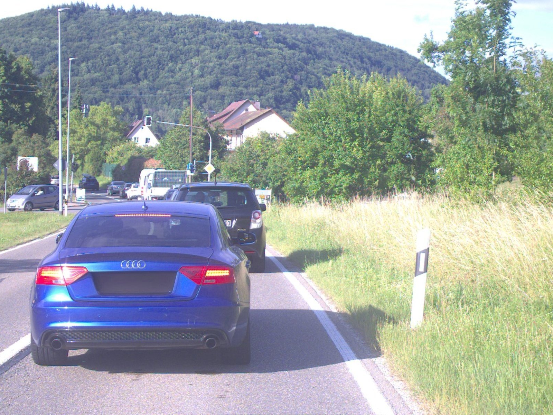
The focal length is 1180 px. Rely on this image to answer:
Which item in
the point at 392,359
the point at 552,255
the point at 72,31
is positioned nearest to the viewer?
the point at 392,359

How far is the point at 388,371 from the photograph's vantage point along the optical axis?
9901 millimetres

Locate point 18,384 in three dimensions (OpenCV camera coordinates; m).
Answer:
(-1.98, 1.34, 9.06)

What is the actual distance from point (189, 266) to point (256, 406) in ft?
4.17

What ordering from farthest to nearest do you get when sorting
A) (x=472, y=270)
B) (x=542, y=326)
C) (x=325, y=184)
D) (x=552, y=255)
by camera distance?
1. (x=325, y=184)
2. (x=472, y=270)
3. (x=552, y=255)
4. (x=542, y=326)

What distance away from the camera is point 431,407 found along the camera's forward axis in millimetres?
8262

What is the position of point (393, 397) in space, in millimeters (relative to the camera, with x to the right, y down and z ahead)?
(861, 1390, 8737)

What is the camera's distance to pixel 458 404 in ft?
26.3

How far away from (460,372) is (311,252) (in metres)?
16.0

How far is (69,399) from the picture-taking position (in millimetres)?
8433

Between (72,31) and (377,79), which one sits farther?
(72,31)

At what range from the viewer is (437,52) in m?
48.1

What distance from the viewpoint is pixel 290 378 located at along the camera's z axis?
377 inches

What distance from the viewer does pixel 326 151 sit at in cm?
5301

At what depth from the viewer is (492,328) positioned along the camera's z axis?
34.3 feet

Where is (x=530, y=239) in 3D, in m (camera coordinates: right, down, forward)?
(3.41, 0.43, 15.95)

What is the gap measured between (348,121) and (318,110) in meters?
2.66

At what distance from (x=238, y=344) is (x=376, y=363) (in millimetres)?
1712

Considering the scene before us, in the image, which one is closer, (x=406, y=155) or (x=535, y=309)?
(x=535, y=309)

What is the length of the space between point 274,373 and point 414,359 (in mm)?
1148

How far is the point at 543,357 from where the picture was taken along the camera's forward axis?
8.74 metres

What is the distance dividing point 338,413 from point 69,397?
202cm
